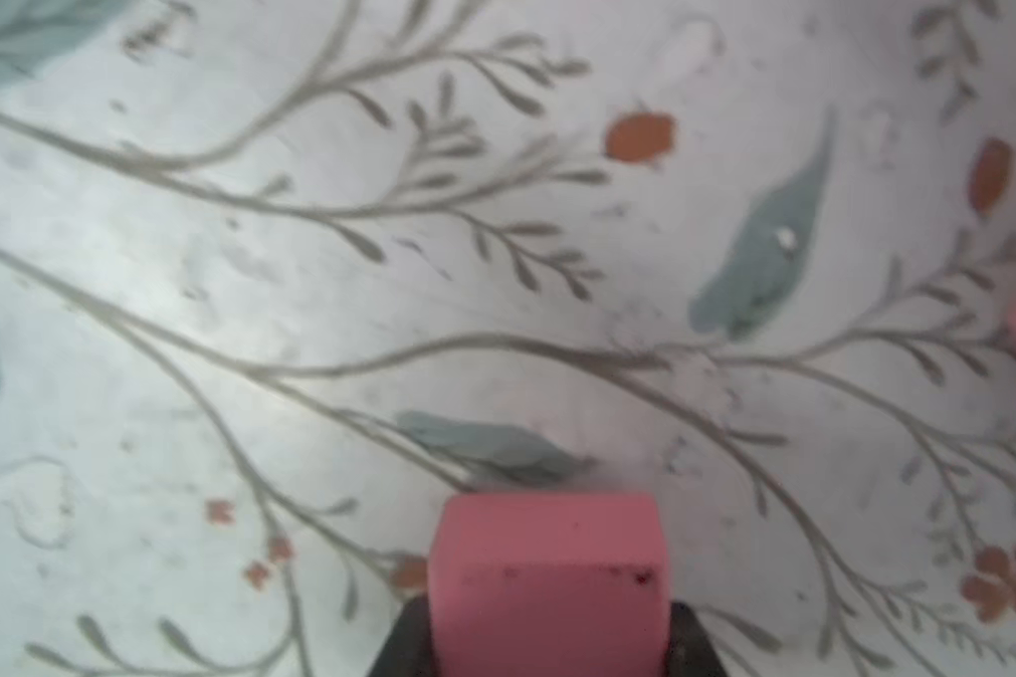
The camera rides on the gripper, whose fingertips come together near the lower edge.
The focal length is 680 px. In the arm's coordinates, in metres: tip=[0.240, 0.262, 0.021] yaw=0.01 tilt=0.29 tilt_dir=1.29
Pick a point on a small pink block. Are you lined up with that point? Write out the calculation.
Small pink block: at (548, 568)
Going straight down, the gripper lands at: (554, 646)
Offset right in the image: about -0.002 m
Offset up in the image: about 0.022 m
Image right, in the arm's axes = (cos(yaw), sin(yaw)) = (cos(0.01), sin(0.01)) = (1.000, 0.010)
Image up, in the arm's axes = (-sin(yaw), cos(yaw)) = (-0.010, 1.000)
Move = offset right * image right + offset up * image up = -0.002 * (1.000, 0.010) + 0.022 * (-0.010, 1.000) = (-0.002, 0.022) m
Target = tip + move = (0.240, 0.262) + (-0.002, 0.022) = (0.238, 0.284) m
Length of the move = sqrt((-0.002)^2 + 0.022^2) = 0.022 m
Lined up (within 0.02 m)? 0.022 >= 0.02, so no
